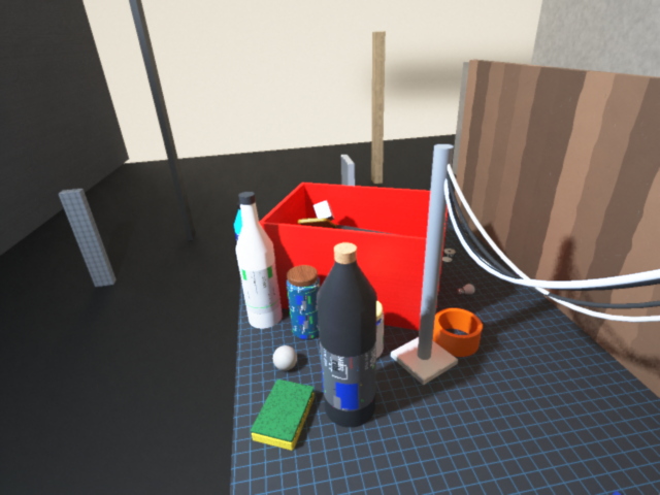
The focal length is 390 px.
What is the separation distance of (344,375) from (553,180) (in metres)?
0.63

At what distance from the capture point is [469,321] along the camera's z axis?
0.81m

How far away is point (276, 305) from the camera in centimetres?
86.4

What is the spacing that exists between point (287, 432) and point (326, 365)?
12.5 cm

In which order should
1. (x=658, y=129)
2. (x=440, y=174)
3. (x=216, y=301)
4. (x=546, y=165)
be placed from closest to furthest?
(x=440, y=174) → (x=658, y=129) → (x=546, y=165) → (x=216, y=301)

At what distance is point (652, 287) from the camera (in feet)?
2.14

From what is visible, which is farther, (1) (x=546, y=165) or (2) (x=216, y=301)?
(2) (x=216, y=301)

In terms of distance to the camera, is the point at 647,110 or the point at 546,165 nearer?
the point at 647,110

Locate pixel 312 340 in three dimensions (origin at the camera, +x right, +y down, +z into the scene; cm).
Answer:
(-3.6, 19.7, 82.7)

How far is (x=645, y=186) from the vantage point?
64.4cm

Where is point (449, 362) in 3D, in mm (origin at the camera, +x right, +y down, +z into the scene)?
(224, 216, 736)

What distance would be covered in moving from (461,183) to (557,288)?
2.757 ft

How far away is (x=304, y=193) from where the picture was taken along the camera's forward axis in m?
1.05

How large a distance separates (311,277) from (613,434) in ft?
1.81

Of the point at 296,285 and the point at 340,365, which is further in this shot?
the point at 296,285

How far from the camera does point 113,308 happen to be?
228.2cm

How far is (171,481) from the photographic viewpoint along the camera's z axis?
4.500 ft

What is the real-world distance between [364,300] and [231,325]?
1704 mm

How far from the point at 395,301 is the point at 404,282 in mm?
55

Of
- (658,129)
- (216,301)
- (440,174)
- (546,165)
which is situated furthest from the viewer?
(216,301)

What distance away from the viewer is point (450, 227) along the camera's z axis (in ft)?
4.16

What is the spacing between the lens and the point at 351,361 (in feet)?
1.87

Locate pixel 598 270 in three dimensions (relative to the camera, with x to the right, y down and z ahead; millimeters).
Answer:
(521, 45, 759)
